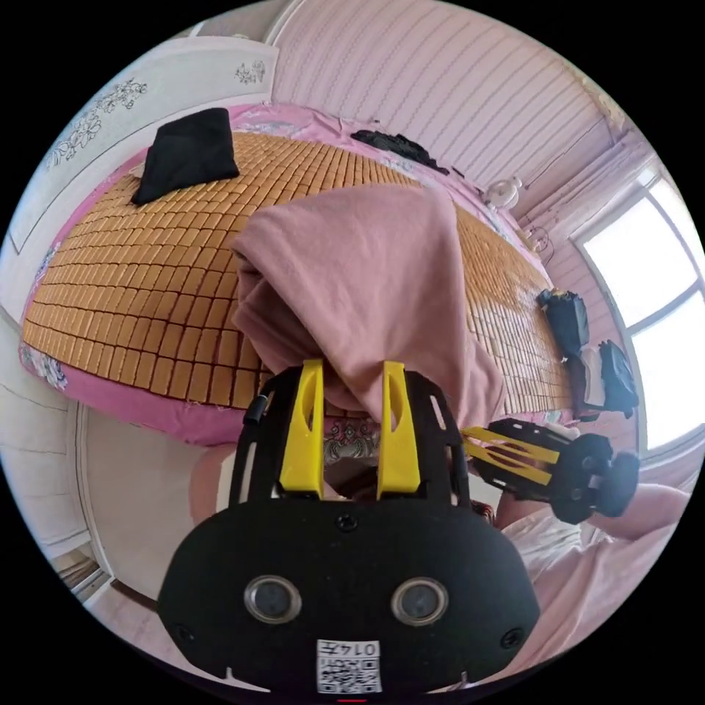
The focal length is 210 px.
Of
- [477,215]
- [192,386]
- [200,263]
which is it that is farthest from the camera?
[477,215]

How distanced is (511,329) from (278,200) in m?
0.776

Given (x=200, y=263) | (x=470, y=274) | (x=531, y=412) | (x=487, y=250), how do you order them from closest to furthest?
1. (x=200, y=263)
2. (x=531, y=412)
3. (x=470, y=274)
4. (x=487, y=250)

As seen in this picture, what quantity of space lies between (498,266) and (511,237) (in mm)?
877

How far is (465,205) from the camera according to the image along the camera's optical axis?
0.926 meters

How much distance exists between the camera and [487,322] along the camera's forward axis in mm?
499

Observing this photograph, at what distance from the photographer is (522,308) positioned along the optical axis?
69.0 centimetres

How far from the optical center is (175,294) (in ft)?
0.800

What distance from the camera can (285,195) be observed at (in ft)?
1.292

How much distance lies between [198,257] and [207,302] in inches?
4.09

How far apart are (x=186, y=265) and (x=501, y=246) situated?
4.512ft

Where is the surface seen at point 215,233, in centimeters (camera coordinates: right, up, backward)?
(-26.6, 24.2, -29.8)

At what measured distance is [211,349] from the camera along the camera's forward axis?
0.244m

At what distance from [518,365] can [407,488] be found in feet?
2.137

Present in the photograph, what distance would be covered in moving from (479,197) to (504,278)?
1240 mm

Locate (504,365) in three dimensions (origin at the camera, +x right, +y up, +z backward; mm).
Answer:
(404, -14, -470)

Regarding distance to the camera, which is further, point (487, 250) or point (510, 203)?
point (510, 203)

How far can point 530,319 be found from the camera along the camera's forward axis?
2.272 feet

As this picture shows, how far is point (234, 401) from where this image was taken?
0.236 meters

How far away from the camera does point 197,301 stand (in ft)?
0.838

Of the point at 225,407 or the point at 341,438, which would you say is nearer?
the point at 225,407

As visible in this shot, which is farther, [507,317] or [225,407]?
[507,317]

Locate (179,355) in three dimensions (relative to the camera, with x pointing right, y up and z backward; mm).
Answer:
(-241, 6, -225)
